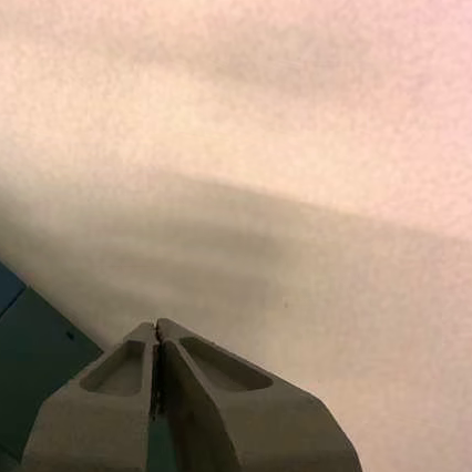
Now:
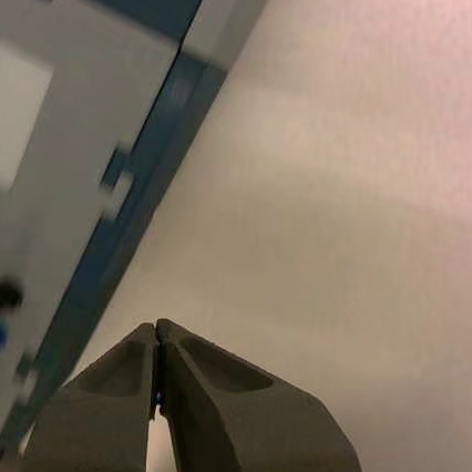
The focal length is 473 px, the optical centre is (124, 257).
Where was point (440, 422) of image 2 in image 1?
out of view
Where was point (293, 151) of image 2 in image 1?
hidden
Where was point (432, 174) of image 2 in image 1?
hidden
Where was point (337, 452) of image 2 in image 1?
on the gripper
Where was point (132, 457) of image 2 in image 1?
on the gripper
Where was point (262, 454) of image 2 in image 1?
on the gripper
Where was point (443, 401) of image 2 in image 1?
out of view
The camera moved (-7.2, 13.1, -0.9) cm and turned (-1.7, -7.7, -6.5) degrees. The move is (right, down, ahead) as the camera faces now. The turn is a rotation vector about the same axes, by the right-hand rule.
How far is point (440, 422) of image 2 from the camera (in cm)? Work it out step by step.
Same point in image 1: out of view, so can't triangulate
Estimated depth: about 25.4 cm
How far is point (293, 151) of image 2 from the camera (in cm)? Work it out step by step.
Same point in image 1: hidden, so can't triangulate
Estimated depth: about 23.5 cm
